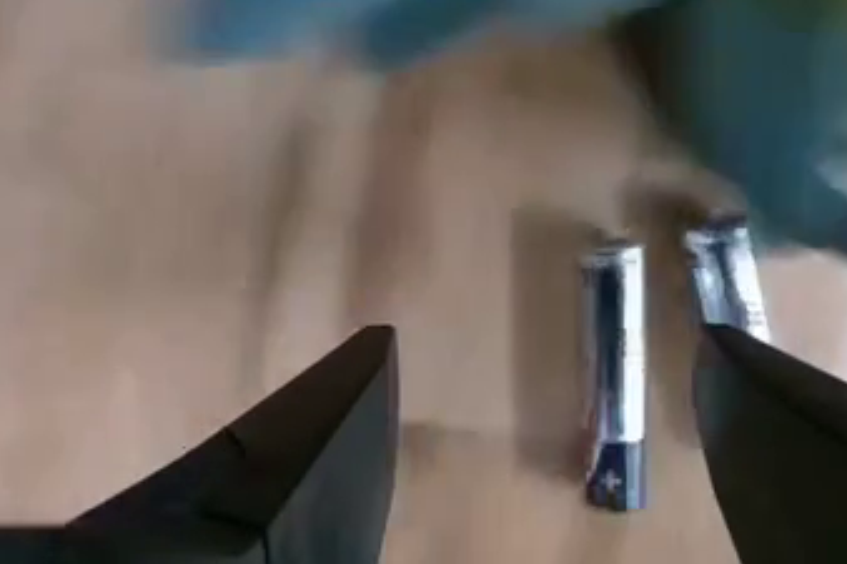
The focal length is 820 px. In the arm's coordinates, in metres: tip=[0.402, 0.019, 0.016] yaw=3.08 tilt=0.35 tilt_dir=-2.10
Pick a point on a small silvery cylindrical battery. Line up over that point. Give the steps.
Small silvery cylindrical battery: at (612, 266)
Spot straight below the gripper: (517, 326)
Gap right in the picture ≈ 0.015 m
Gap up in the picture ≈ 0.010 m
Picture right, in the arm's axes = (cos(yaw), sin(yaw)) = (cos(3.08), sin(3.08)) = (-0.998, 0.062)
Picture up, in the arm's axes = (-sin(yaw), cos(yaw)) = (-0.062, -0.998)
Move = gap right * picture right + gap up * picture up = 0.015 * (-0.998, 0.062) + 0.010 * (-0.062, -0.998) = (-0.016, -0.009) m
New position = tip + move = (0.402, 0.019) + (-0.016, -0.009) = (0.386, 0.010) m
Length of the move = sqrt((-0.016)^2 + (-0.009)^2) = 0.018 m
Lined up before moving (within 0.02 m)? 0.018 < 0.02, so yes
